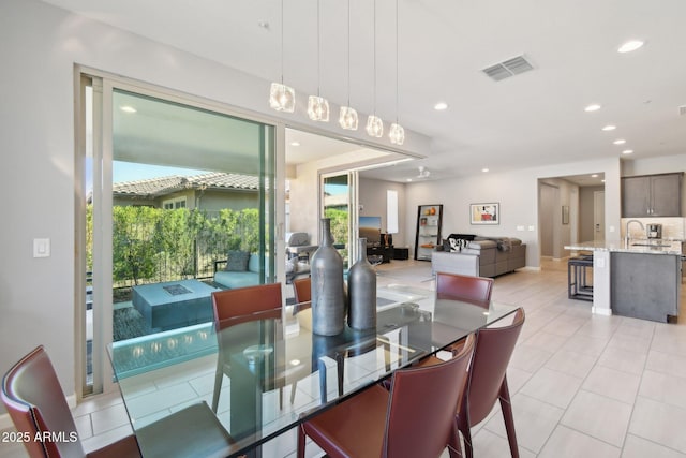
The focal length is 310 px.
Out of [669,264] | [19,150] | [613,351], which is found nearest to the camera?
[19,150]

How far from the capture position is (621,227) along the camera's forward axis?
22.3ft

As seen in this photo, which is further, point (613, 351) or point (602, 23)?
point (613, 351)

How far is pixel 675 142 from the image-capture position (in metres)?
5.42

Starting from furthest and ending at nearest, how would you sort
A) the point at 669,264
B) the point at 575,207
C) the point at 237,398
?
the point at 575,207 → the point at 669,264 → the point at 237,398

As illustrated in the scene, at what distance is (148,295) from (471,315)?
2.46 meters

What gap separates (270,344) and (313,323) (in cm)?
24

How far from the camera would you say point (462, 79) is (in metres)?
3.08

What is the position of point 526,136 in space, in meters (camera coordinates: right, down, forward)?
(3.03, -1.52, 5.11)

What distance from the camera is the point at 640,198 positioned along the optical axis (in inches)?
263

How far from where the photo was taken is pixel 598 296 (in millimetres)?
4270

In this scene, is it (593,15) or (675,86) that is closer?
(593,15)

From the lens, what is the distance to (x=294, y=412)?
104cm

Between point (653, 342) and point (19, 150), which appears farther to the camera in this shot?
point (653, 342)

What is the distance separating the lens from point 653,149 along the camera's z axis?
6.00m

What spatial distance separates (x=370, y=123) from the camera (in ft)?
6.88

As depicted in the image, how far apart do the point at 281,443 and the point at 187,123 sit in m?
2.54

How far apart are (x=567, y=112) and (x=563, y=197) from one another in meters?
6.87

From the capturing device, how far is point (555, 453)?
170cm

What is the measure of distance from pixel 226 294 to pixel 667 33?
3.71m

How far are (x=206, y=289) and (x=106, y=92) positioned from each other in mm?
1707

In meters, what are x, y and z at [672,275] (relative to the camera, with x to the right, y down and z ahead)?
(4.03, 0.56, 3.79)

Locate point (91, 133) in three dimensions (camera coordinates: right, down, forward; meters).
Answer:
(-1.82, -0.69, 2.25)
